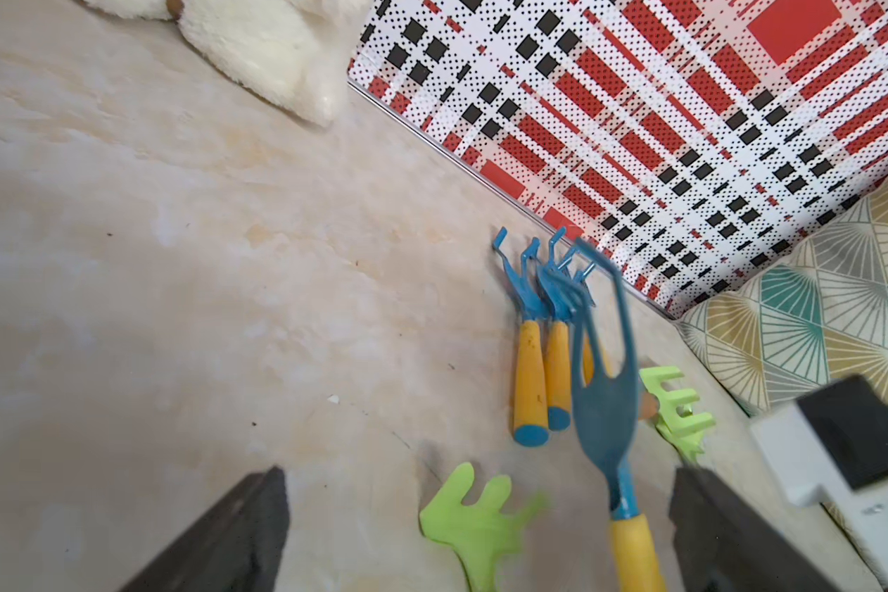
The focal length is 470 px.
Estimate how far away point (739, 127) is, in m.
0.595
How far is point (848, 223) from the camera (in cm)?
61.5
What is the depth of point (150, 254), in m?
0.253
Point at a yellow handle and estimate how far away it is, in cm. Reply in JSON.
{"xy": [528, 405], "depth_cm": 34.5}
